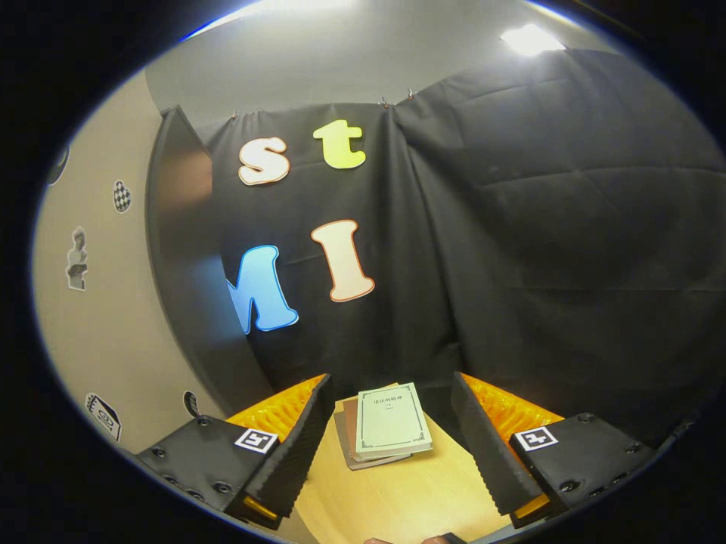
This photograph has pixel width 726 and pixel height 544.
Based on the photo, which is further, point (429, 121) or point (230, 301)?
point (429, 121)

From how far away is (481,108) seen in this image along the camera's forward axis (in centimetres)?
57.1

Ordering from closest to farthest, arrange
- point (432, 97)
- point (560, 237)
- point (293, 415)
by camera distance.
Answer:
point (293, 415)
point (560, 237)
point (432, 97)

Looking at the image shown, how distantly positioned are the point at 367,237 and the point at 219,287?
54.6 cm

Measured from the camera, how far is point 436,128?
2.414 feet

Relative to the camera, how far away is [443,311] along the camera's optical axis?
846mm

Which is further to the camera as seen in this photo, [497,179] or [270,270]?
[270,270]

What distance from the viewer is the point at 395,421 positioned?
481 millimetres

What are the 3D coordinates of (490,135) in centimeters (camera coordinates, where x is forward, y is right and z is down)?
(58.2, 39.3, -51.0)

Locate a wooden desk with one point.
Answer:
(405, 499)

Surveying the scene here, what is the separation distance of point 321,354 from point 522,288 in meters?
0.737

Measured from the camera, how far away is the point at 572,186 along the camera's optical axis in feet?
1.377

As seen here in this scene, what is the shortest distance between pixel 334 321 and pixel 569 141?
100.7 cm

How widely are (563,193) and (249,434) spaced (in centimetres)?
76.2

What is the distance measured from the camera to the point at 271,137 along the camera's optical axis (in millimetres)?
756

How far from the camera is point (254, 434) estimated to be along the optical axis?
6.8cm

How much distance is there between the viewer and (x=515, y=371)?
672 millimetres

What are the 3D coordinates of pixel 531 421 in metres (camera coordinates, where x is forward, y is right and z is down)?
(0.067, 0.072, 0.076)
